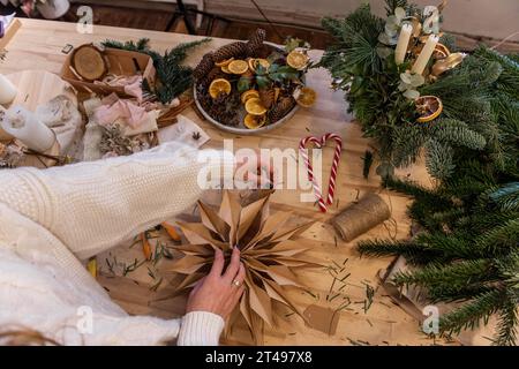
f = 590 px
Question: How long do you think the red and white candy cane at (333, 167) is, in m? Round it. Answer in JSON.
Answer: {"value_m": 0.2}

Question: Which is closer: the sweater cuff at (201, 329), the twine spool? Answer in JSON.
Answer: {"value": "sweater cuff"}

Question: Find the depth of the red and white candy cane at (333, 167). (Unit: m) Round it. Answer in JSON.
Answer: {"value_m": 1.4}

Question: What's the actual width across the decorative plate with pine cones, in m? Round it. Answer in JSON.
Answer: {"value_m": 0.3}

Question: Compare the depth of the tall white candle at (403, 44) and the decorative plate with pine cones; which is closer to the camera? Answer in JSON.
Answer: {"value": "tall white candle"}

